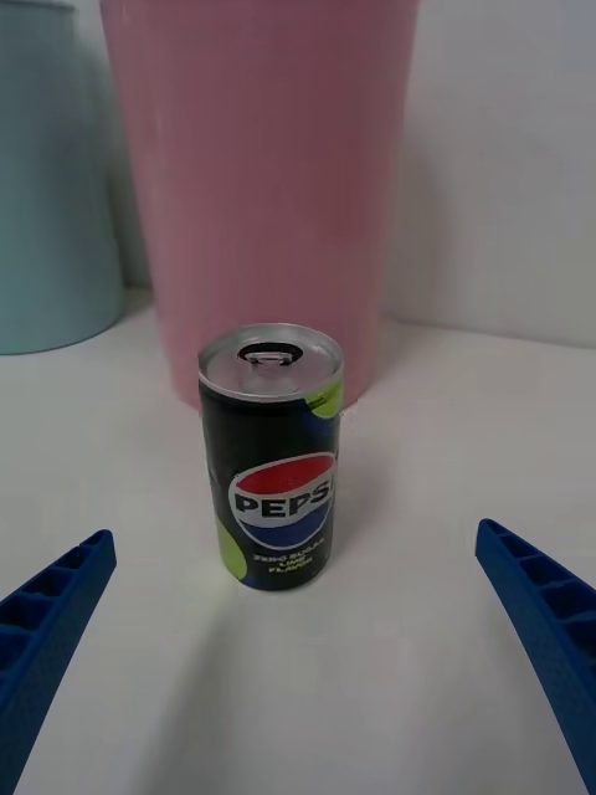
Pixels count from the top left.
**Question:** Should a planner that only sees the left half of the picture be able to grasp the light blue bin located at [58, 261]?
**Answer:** yes

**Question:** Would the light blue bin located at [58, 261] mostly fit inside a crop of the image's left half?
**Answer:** yes

